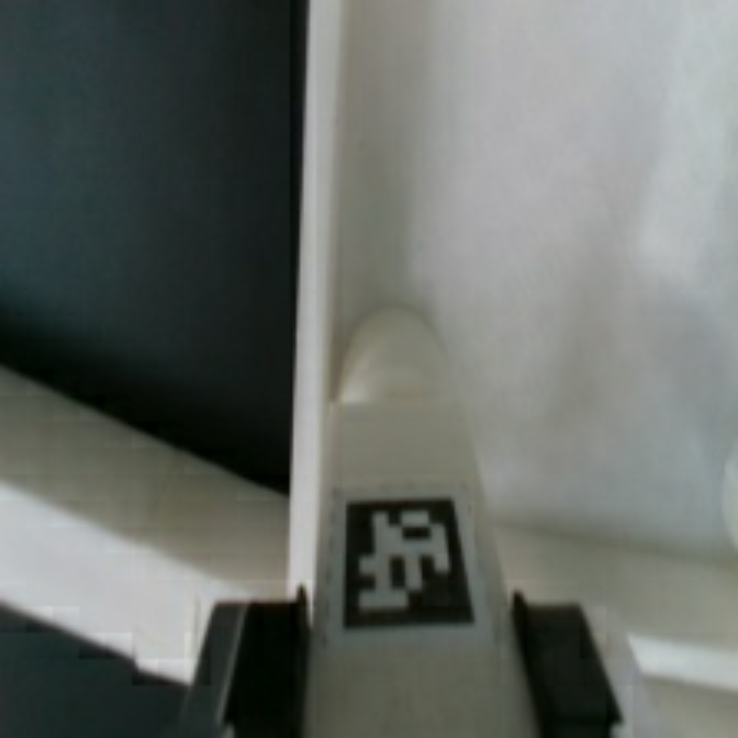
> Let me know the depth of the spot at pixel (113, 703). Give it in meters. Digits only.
0.179
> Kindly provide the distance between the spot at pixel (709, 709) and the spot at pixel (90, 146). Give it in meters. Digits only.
0.191
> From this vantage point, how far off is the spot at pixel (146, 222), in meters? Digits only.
0.145
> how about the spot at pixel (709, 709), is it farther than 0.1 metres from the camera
yes
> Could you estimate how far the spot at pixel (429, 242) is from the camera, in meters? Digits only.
0.143
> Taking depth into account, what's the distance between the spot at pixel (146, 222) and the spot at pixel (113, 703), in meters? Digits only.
0.097
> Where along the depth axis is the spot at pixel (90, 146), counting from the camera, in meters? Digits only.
0.141
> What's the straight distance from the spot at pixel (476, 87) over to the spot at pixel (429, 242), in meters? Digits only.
0.025
